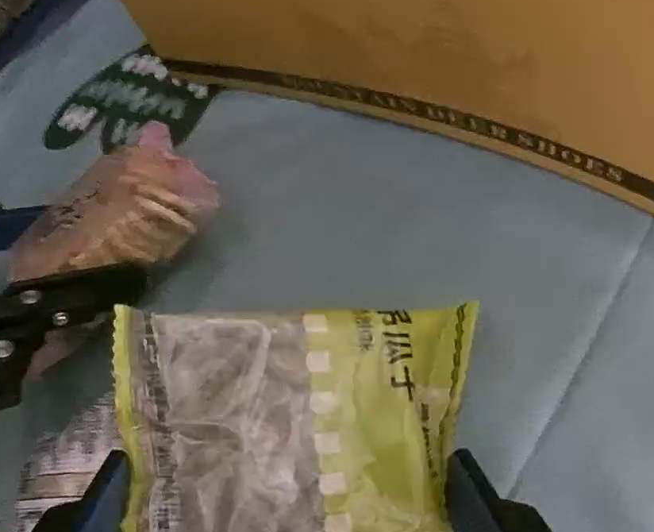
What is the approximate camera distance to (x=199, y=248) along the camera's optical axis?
7.37 inches

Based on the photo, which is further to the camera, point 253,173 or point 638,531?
point 253,173

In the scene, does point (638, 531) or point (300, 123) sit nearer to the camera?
point (638, 531)

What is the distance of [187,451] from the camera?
9.9 centimetres

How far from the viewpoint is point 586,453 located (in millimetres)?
116

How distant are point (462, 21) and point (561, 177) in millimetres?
67

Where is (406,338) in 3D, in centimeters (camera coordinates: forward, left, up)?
(11.2, -1.9, -1.7)

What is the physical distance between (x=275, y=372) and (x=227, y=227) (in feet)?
0.305

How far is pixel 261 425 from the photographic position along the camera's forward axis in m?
0.104

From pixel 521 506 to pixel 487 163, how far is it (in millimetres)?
124

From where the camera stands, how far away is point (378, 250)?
0.165 meters

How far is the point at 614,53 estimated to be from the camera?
10.6cm

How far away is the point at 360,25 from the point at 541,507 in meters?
0.158

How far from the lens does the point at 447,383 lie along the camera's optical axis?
10.7cm

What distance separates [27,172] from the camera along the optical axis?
0.861 feet

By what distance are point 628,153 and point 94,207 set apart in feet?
0.585

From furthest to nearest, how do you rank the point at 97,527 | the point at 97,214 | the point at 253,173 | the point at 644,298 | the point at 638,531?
the point at 253,173
the point at 97,214
the point at 644,298
the point at 638,531
the point at 97,527

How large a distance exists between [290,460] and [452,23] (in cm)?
12.9

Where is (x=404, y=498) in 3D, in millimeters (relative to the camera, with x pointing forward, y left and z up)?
(99, -18, -51)

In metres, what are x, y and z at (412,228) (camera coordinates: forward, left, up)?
(0.166, -0.029, 0.013)

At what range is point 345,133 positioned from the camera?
19.5cm

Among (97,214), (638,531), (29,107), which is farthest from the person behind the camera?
(29,107)

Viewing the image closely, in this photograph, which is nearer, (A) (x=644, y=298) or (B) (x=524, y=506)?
(B) (x=524, y=506)
